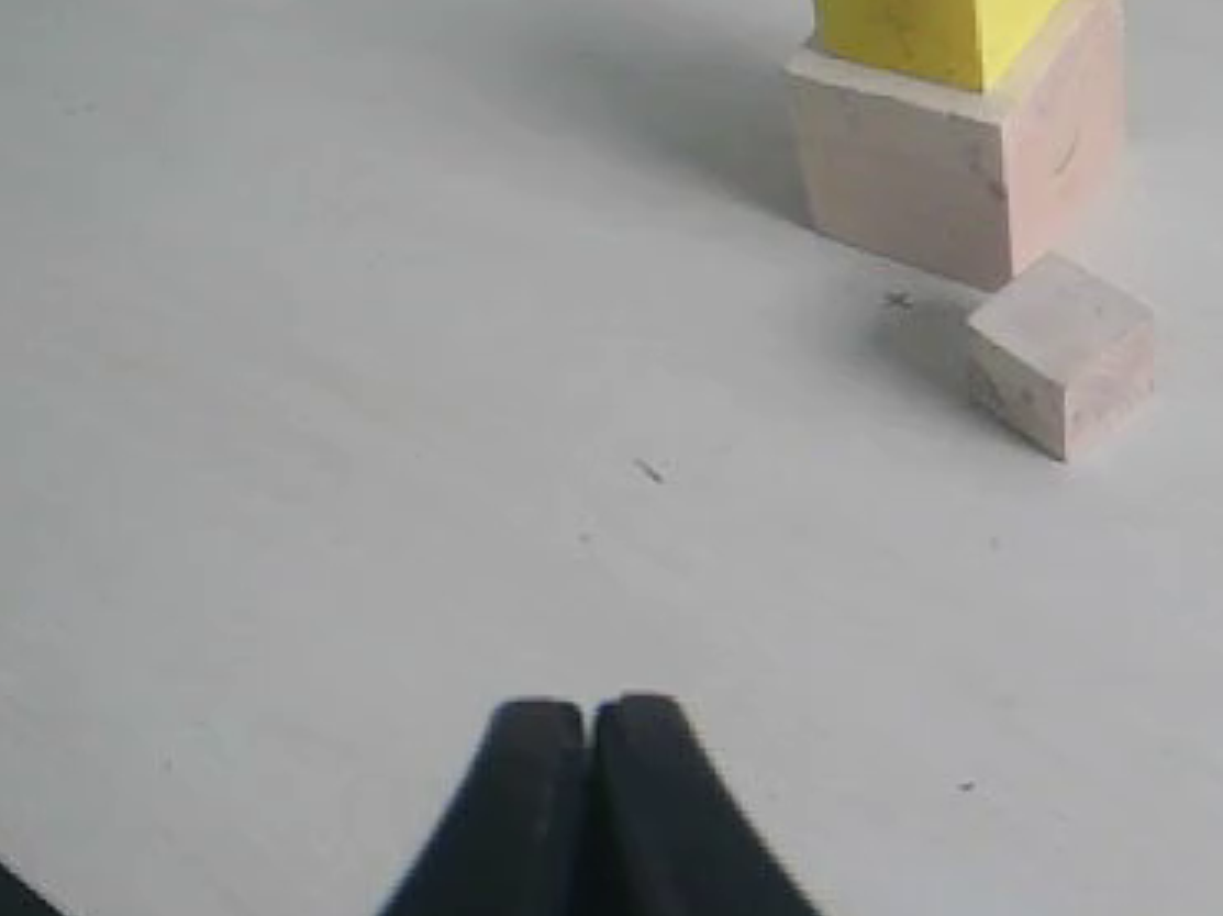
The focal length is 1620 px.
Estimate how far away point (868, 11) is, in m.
0.51
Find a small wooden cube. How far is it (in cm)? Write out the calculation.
Location: (1059, 347)
Endpoints: (1002, 295), (1123, 416)
Size in pixels = √((1123 − 1002)² + (416 − 295)²) = 171 px
Real size ≈ 5.3 cm
Depth = focal length × real size ÷ size in pixels = 1620 × 5.3 ÷ 171 = 50.2 cm
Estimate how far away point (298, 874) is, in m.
0.49
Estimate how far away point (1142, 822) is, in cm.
42.8
